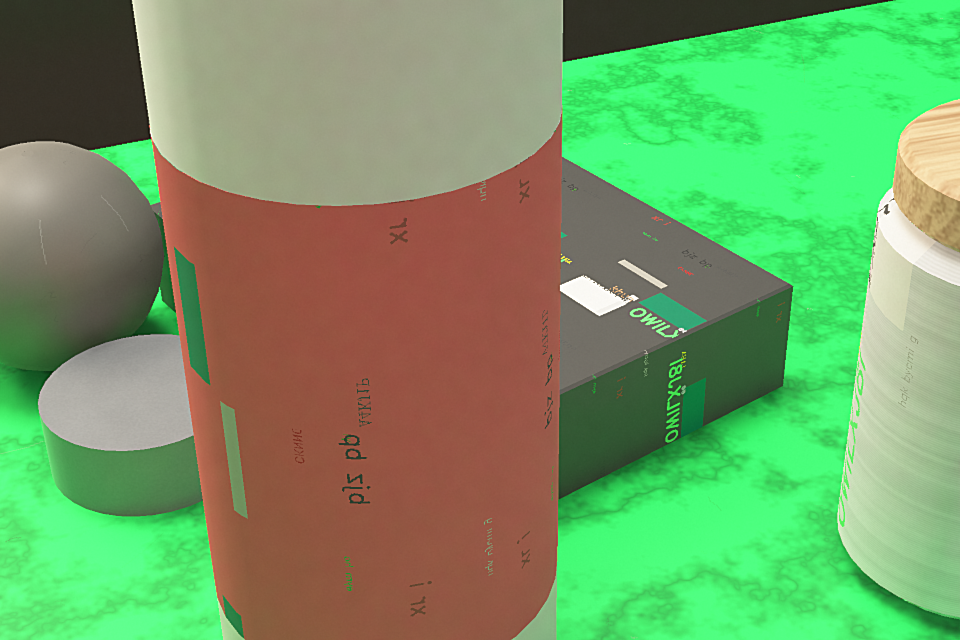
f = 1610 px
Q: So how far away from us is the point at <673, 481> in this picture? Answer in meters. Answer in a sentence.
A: Along the camera's viewing axis, the point at <673, 481> is 0.443 meters out.
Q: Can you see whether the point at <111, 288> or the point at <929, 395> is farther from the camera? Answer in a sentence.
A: Comparing the point at <111, 288> with the point at <929, 395>, the object at greater depth is the point at <111, 288>.
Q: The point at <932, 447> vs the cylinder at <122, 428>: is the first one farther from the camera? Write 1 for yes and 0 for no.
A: 0
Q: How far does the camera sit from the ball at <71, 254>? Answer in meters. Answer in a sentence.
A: Looking through the camera, the ball at <71, 254> is about 0.453 meters away.
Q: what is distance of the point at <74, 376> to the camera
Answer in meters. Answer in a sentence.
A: The depth of the point at <74, 376> is 0.452 meters.
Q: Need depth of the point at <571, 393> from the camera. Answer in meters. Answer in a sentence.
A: Along the camera's viewing axis, the point at <571, 393> is 0.420 meters out.
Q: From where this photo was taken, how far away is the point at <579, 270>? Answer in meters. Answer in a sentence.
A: Seen from the camera, the point at <579, 270> lies at a depth of 0.468 meters.
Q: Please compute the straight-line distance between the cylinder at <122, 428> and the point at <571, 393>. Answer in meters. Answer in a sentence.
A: As the crow flies, the cylinder at <122, 428> to the point at <571, 393> is 0.120 meters.
